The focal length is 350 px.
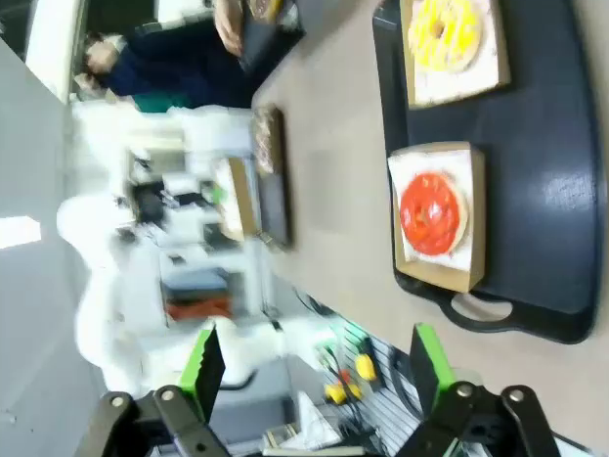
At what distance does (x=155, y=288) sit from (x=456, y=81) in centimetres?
418.2

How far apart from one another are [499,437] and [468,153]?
0.28 meters

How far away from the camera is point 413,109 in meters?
0.41

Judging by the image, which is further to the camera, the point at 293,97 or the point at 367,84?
the point at 293,97

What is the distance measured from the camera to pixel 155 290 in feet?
12.88

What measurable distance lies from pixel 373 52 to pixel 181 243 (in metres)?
3.91

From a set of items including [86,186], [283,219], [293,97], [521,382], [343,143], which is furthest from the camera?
[86,186]

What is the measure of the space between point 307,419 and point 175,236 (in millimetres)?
3251

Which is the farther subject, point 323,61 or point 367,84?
point 323,61

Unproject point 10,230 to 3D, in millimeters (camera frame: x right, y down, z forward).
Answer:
(-2224, 0, 2025)

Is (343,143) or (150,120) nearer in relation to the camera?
(343,143)

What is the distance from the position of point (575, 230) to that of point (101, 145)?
432.2 cm

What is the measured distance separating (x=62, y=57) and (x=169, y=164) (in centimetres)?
184.3

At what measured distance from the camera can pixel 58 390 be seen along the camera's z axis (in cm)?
233.6

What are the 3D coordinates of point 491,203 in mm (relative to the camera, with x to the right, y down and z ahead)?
(184, -26, 317)

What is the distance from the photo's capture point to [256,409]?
416.3 cm

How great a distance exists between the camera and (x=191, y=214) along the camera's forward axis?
4.08 metres

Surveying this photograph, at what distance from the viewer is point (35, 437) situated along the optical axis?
1690 mm

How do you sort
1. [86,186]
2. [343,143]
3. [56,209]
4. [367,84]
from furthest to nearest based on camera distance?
[86,186] → [56,209] → [343,143] → [367,84]

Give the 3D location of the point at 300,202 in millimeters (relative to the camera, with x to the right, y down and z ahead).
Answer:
(-9, -62, 837)

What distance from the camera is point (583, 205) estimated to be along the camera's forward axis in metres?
0.22

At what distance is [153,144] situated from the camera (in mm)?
3805

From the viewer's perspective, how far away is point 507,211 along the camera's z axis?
29.9 centimetres
